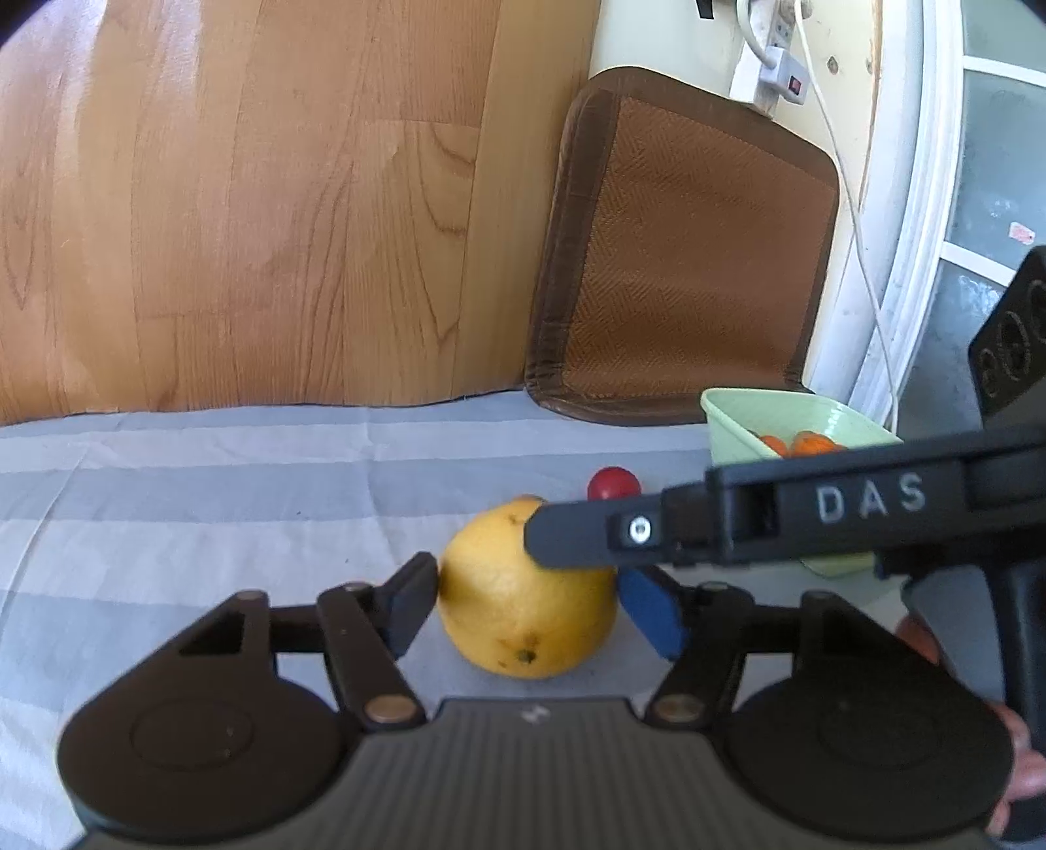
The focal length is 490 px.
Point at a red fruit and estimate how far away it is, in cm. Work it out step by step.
Pixel: (612, 482)
Endpoints: (588, 485), (637, 480)
Apparent size = sqrt((637 - 588)**2 + (485 - 480)**2) = 49 px
Real size ~ 2.8 cm
Distance = focal length * real size / apparent size = 490 * 2.8 / 49 = 28.0 cm
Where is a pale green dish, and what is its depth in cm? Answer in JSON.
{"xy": [782, 414], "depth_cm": 36.4}
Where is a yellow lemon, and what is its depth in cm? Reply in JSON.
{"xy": [517, 618], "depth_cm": 13.8}
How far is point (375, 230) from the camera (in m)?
0.314
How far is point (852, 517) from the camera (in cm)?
8.1
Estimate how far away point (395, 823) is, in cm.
3.9
